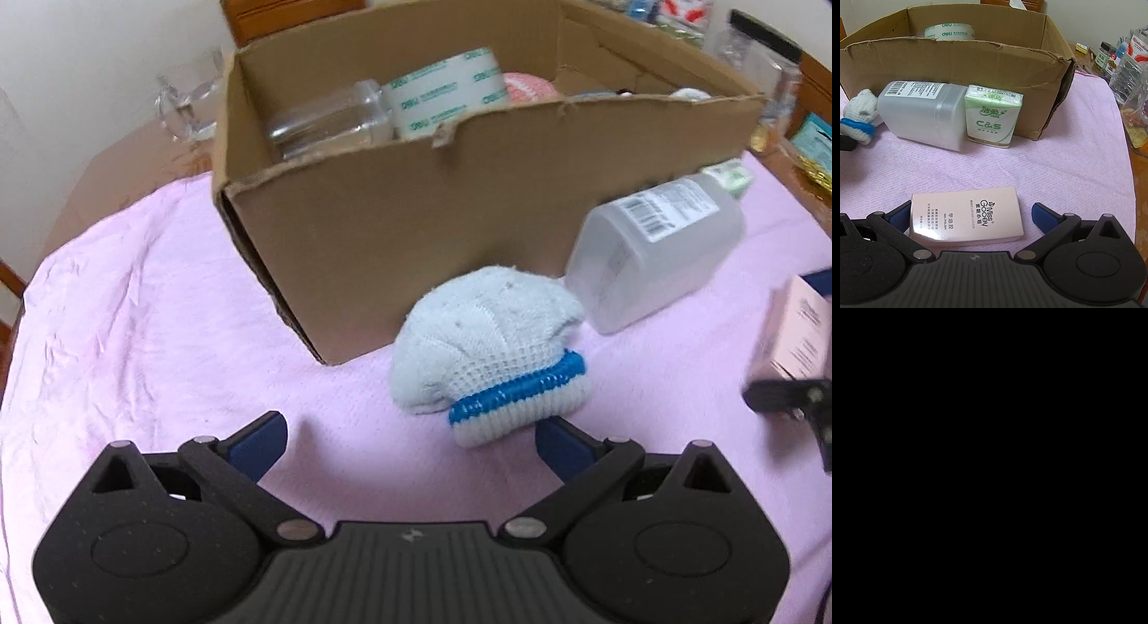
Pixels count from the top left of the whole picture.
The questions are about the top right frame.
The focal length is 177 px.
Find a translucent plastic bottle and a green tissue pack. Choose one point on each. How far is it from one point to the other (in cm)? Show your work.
Translucent plastic bottle: at (924, 113), depth ≈ 13.8 cm
Green tissue pack: at (992, 113), depth ≈ 14.1 cm
Gap in the image plane ≈ 5.7 cm
Depth gap = 14.1 − 13.8 = 0.3 cm
Total distance = √(gap in the image plane² + depth gap²) = √(5.7² + 0.3²) = 5.7 cm
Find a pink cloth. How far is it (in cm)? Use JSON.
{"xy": [1063, 154], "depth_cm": 18.1}
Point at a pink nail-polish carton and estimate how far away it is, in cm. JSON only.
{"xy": [966, 217], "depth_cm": 11.8}
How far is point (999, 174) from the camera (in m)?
0.17
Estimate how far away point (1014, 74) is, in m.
0.12
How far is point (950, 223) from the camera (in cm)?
11.5
